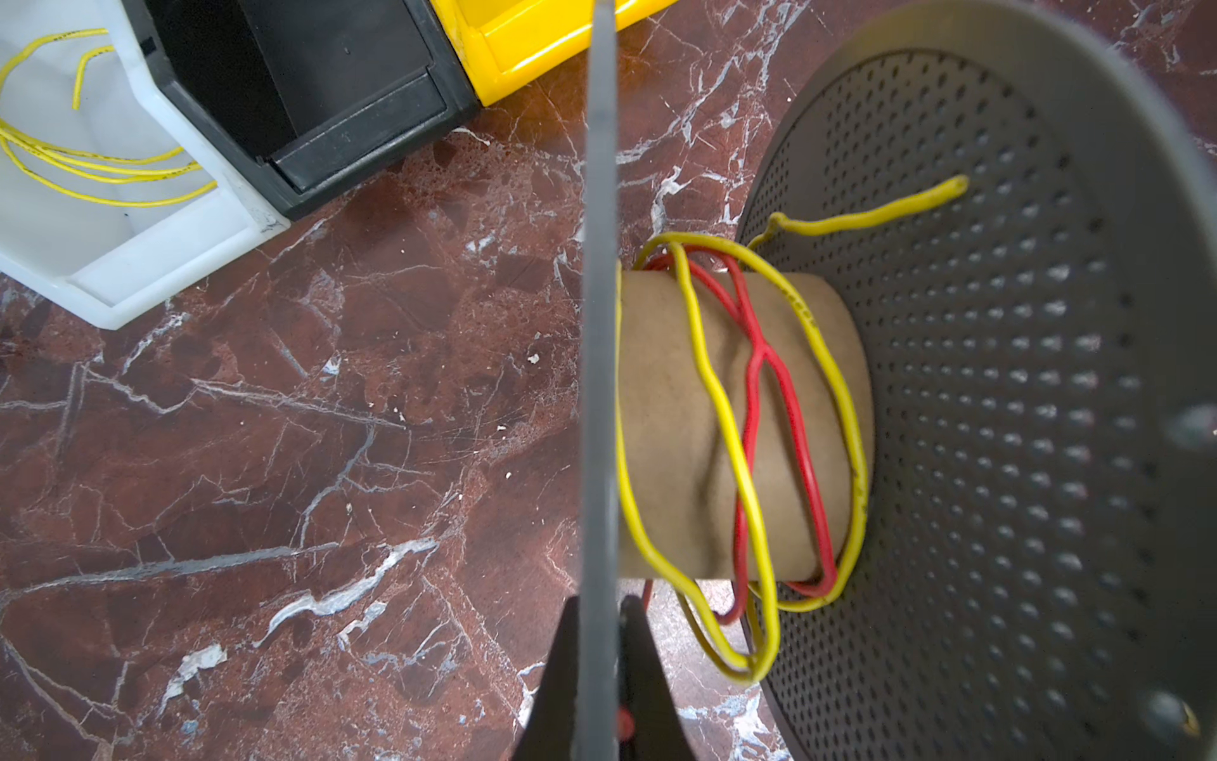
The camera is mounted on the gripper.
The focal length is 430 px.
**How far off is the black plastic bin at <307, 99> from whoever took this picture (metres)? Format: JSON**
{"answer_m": 0.261}

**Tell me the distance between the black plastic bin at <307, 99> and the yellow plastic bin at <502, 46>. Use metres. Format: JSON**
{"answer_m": 0.140}

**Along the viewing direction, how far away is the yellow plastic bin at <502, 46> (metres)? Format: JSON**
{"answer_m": 0.213}

